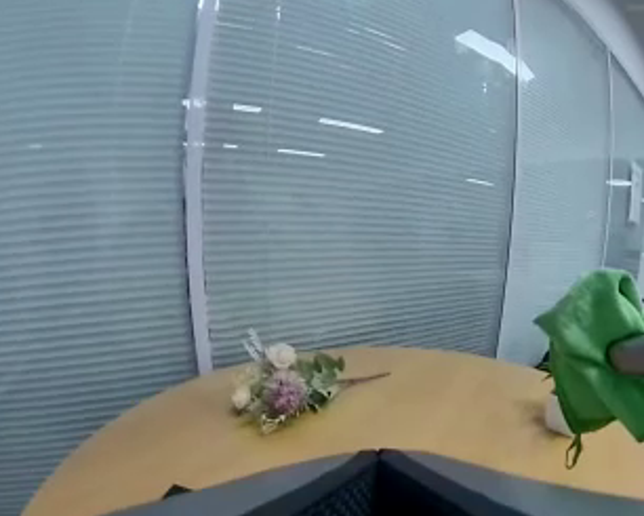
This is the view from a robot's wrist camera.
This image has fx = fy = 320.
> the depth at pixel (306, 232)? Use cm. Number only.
79.5
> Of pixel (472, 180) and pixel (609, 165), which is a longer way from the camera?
pixel (609, 165)
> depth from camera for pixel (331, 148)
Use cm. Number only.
80.3
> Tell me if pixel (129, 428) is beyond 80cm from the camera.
no
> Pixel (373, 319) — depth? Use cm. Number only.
89.4
